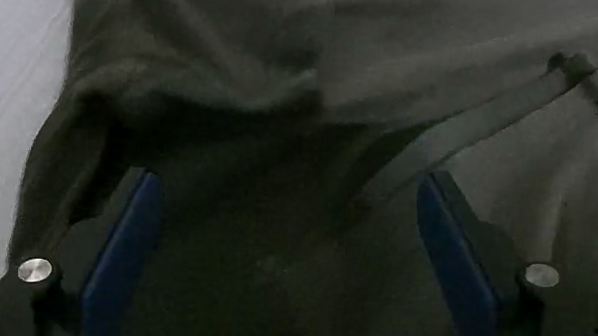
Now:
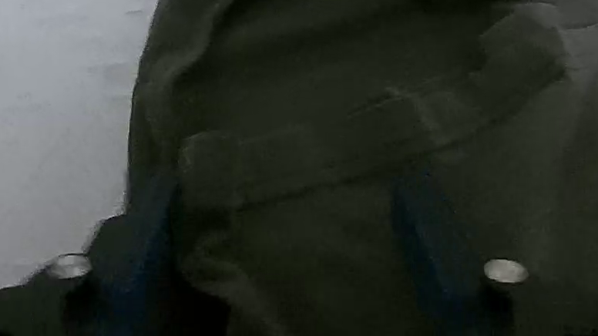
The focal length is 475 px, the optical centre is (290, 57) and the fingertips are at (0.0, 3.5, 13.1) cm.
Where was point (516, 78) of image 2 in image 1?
[407, 226]
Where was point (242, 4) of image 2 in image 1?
[107, 173]
